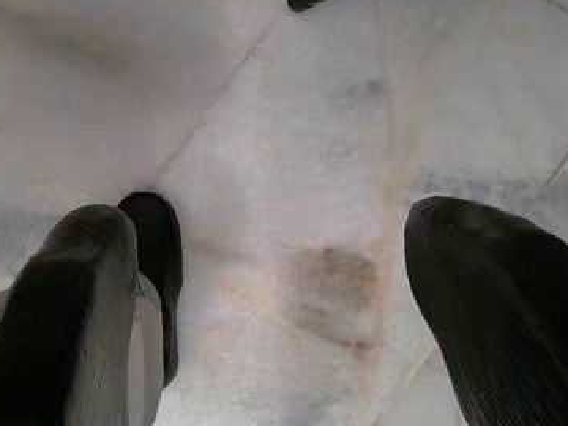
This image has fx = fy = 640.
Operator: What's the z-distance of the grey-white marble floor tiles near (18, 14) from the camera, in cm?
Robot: 60.5 centimetres
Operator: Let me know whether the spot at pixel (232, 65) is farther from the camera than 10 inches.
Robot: yes
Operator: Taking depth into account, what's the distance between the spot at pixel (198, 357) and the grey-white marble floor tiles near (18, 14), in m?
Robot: 0.393 metres
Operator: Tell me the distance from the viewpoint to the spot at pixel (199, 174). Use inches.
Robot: 25.1 inches
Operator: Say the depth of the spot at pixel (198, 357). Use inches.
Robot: 25.8 inches
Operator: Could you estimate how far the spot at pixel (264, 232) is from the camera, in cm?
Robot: 64.9 centimetres
